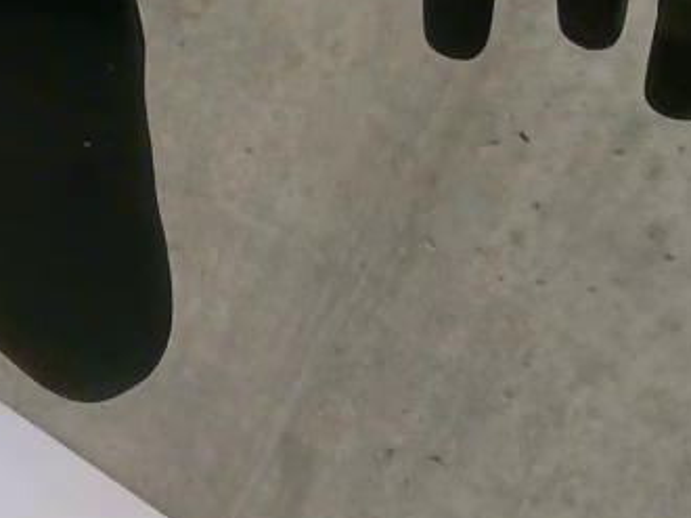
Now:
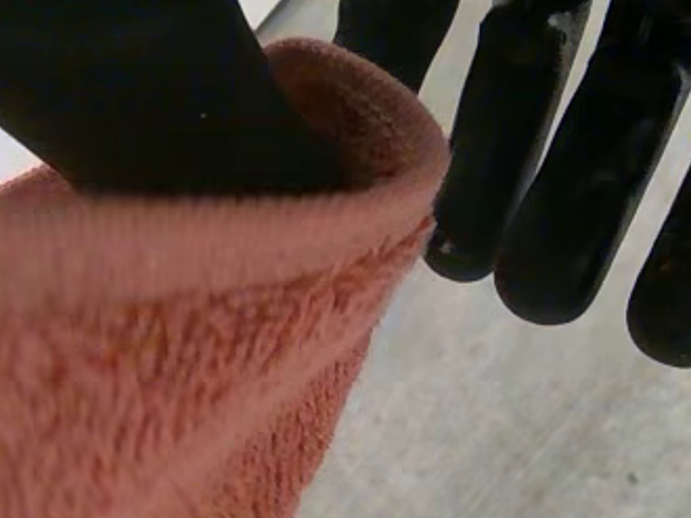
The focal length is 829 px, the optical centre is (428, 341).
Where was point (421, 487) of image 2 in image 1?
[311, 206]
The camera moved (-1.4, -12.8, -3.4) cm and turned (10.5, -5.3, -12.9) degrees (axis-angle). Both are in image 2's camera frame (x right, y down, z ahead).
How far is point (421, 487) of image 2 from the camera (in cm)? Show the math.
Match in image 1: (311, 206)
Lens distortion: small
Without the rotation = (311, 206) rotated by (-10.5, 5.3, 12.9) degrees = (405, 345)
Parallax in y = 345 - 487 = -142 px
Pixels from centre = 345 - 341 = 4 px
Depth = (focal length * move down - pixels from centre * move ahead) / parallax = (829 * (-12.8) - 4 * (-3.4)) / (-142) = (-10611.2 - (-13.6)) / (-142) = -10597.6 / (-142) = 74.6 cm
